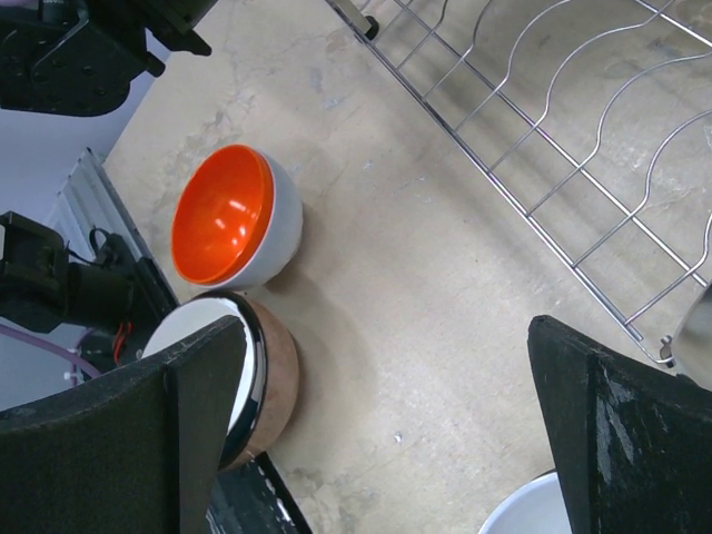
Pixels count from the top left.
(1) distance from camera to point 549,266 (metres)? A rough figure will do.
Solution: Somewhere near 0.29 m.
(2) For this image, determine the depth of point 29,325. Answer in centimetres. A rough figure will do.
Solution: Around 46 cm.
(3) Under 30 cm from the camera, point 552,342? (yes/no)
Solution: yes
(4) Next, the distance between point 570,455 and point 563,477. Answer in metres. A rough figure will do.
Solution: I'd say 0.01 m.
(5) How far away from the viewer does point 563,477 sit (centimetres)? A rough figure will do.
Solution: I'd say 12 cm.
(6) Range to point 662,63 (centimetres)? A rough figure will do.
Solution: Point 662,63 sits about 28 cm away.
